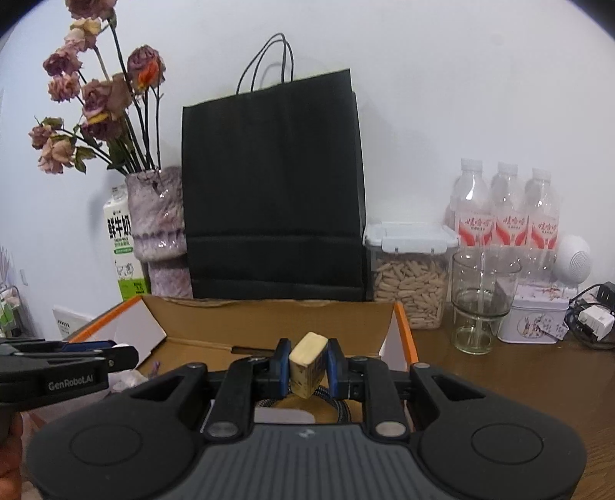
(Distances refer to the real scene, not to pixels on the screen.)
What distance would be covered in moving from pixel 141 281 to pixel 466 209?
0.57 meters

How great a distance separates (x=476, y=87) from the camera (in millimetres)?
311

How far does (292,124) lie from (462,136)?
0.26m

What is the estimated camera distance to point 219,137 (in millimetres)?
343

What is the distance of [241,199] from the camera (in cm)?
36.3

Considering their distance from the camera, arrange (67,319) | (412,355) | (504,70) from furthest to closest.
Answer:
1. (67,319)
2. (504,70)
3. (412,355)

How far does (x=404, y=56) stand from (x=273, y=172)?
0.937ft

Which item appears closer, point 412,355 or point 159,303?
point 412,355

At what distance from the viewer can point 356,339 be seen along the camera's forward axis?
308 mm

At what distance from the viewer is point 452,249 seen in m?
0.32

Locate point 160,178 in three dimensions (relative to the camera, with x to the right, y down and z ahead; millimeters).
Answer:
(-228, -153, 380)

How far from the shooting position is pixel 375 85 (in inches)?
14.09

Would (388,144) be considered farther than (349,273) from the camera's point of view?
Yes

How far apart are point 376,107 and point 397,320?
319 mm

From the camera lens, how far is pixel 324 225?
1.116 feet

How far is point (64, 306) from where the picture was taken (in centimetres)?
82.1

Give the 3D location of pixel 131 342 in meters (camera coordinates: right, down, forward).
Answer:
(-0.223, 0.081, 0.303)
